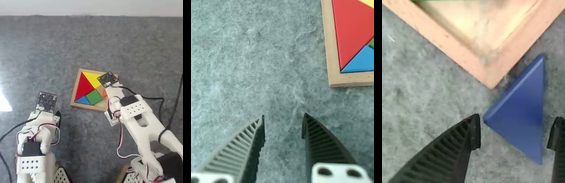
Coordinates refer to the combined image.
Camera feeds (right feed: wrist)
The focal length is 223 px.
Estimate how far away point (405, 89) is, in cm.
13.2
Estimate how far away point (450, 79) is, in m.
0.130
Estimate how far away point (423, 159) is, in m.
0.091
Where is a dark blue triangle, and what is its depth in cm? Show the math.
Position in the image: (520, 112)
Edge pixels: (490, 108), (543, 109)
Span in the image = sqrt((543 - 490)^2 + (109 - 108)^2) = 53 px
Physical span: about 2.8 cm
Distance from the camera = focal length * physical span / span in the image = 223 * 2.8 / 53 = 11.8 cm
